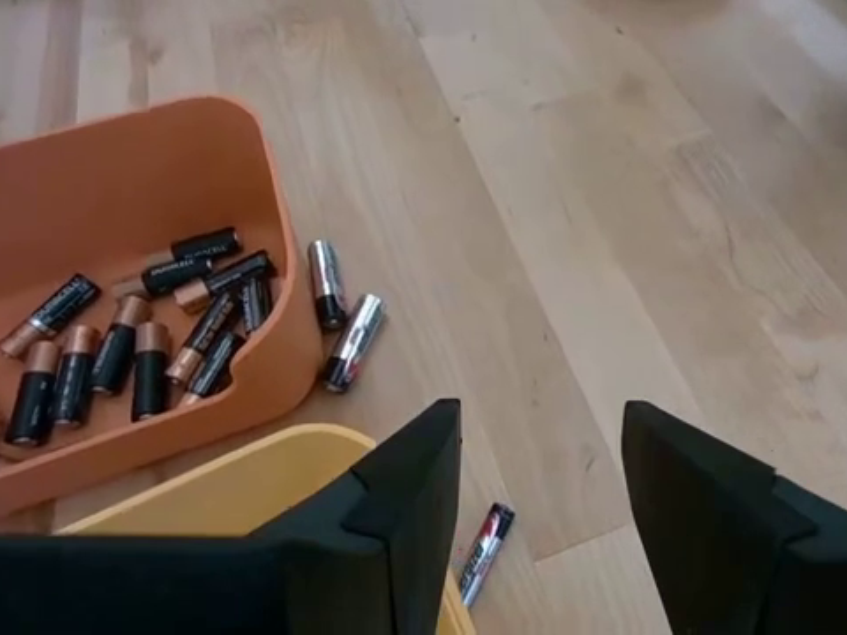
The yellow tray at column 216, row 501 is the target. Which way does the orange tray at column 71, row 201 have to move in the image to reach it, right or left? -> Right
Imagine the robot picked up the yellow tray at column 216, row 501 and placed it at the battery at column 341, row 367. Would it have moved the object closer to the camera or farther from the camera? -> Farther
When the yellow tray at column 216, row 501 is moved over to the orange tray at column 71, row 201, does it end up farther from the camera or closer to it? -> Farther
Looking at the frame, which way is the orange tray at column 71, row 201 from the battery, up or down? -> Up
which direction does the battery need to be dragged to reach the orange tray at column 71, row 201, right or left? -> Left
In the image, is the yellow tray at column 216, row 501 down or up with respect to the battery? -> Down
